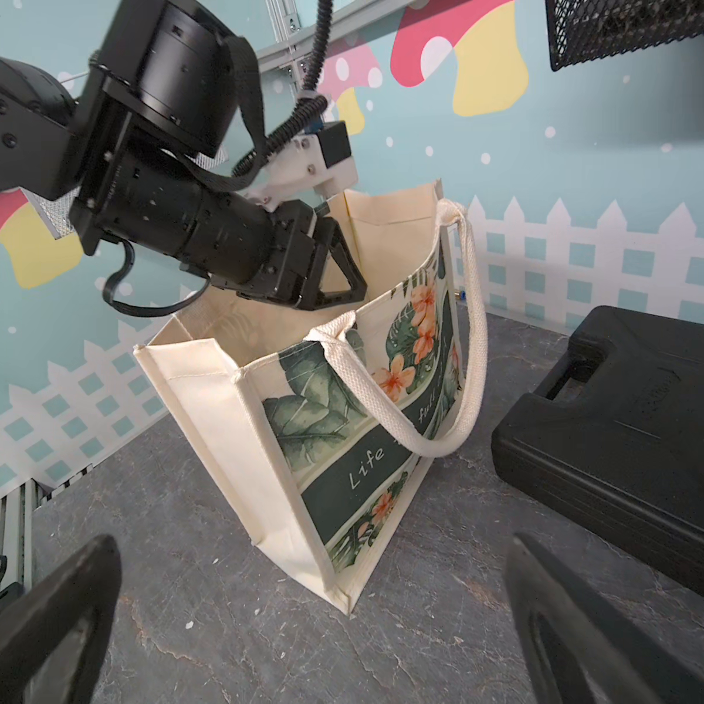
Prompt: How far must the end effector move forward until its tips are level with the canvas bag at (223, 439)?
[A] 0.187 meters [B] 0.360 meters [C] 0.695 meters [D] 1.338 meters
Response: [A] 0.187 meters

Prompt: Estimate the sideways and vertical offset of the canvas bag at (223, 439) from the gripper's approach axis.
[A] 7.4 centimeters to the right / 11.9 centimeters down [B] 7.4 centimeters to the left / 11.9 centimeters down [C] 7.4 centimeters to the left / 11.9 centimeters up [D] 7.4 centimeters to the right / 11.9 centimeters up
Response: [B] 7.4 centimeters to the left / 11.9 centimeters down

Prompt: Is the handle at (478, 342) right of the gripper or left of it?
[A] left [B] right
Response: [B] right

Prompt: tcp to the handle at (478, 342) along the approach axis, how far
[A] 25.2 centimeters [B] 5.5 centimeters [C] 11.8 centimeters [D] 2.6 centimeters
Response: [A] 25.2 centimeters

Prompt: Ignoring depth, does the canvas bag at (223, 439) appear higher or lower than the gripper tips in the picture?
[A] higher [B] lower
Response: [A] higher

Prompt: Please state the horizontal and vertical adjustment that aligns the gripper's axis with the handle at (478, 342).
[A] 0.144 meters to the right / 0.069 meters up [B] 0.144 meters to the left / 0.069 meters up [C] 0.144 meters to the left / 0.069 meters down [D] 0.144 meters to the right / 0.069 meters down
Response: [D] 0.144 meters to the right / 0.069 meters down

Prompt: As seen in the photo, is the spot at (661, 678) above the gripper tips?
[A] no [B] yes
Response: [A] no

